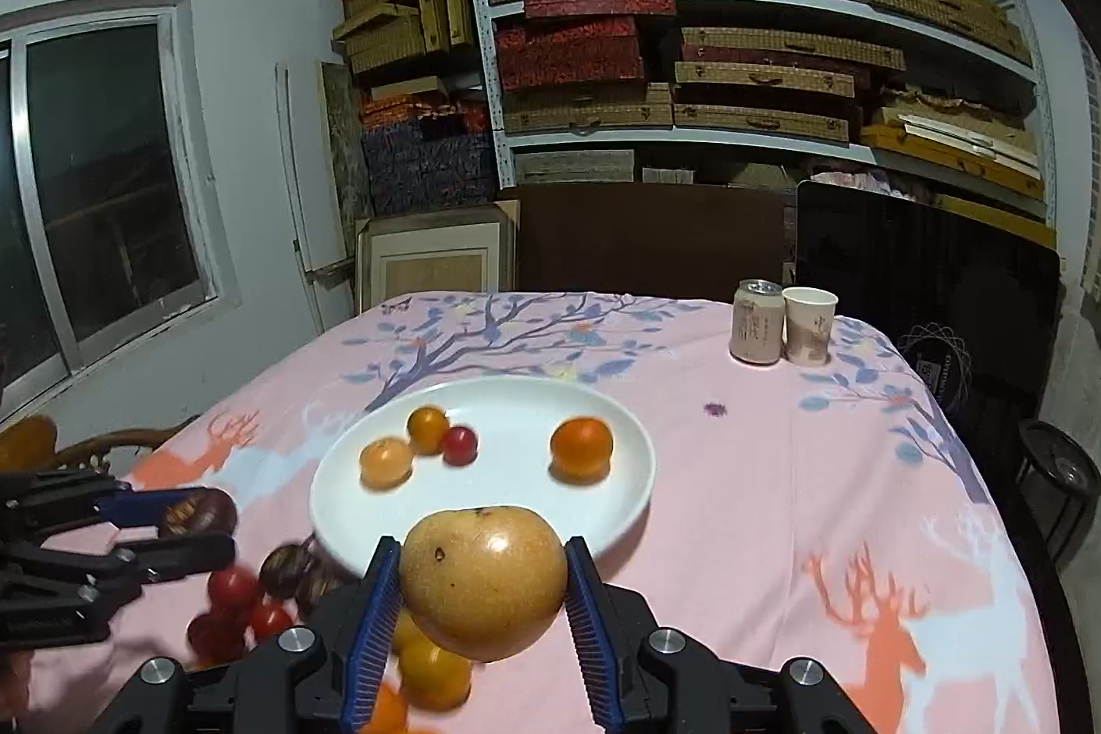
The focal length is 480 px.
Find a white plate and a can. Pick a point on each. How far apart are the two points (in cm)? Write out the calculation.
White plate: pixel (513, 415), depth ~ 44.6 cm
Can: pixel (756, 303), depth ~ 47.3 cm
Difference across the image ~ 31.2 cm
Depth difference = 47.3 - 44.6 = 2.7 cm
Total distance = sqrt(difference across the image**2 + depth difference**2) = sqrt(31.2**2 + 2.7**2) = 31.3 cm
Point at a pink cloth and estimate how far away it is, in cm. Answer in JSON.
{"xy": [834, 472], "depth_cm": 32.1}
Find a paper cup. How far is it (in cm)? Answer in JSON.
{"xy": [808, 306], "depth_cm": 44.8}
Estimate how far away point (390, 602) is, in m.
0.101
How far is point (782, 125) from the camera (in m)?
0.955
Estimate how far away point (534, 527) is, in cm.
11.0
